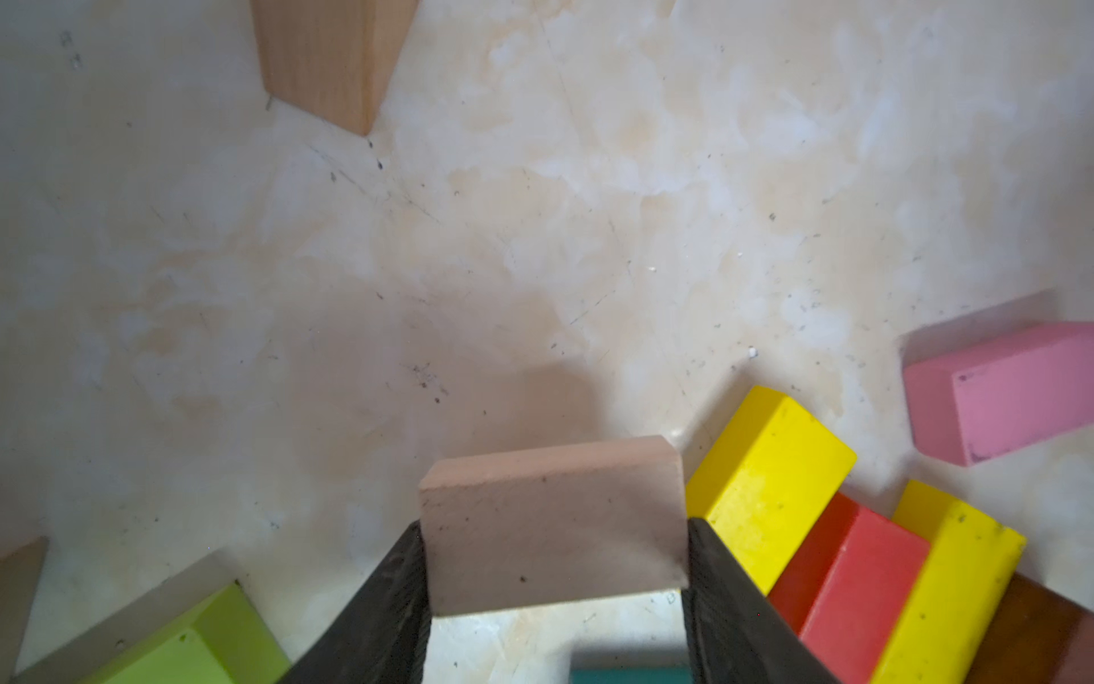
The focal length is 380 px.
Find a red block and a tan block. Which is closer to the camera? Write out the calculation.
Red block: pixel (841, 590), depth ≈ 11.2 cm
Tan block: pixel (560, 523), depth ≈ 8.4 cm
Comparison: 8.4 < 11.2
Closer to the camera: tan block
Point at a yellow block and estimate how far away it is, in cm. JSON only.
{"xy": [769, 476], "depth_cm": 10.6}
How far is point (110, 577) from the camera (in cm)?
10.1
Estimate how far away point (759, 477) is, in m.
0.106
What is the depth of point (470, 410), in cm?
11.0
